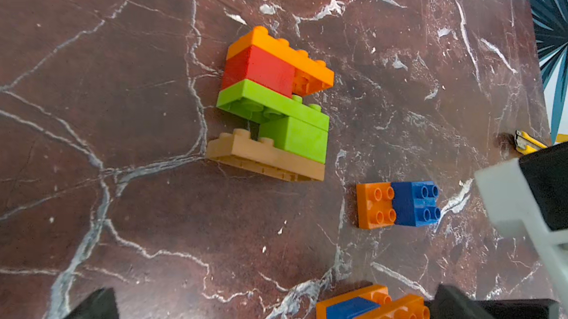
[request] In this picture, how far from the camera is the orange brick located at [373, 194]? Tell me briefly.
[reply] 24.7 centimeters or so.
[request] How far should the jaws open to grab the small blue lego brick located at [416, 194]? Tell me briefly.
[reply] Somewhere near 3.7 centimeters.
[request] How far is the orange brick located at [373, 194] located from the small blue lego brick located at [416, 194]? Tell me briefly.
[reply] Somewhere around 3.6 centimeters.
